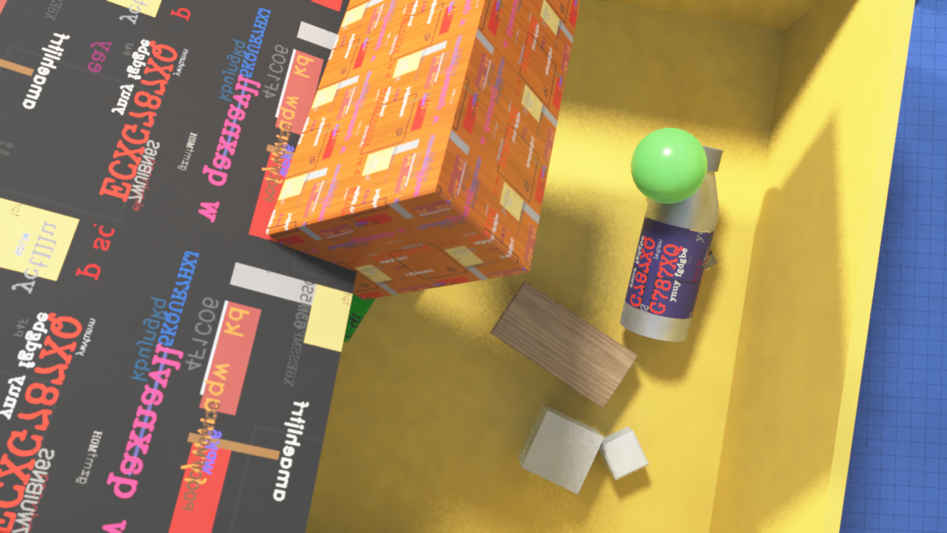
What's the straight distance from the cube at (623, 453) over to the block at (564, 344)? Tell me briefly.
About 7.9cm.
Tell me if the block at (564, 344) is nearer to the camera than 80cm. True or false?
true
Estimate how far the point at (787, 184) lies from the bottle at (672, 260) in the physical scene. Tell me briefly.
~8.7cm
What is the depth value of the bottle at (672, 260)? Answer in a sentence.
Its depth is about 51.0cm.
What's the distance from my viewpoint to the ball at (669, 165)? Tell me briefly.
Roughly 46.8cm.
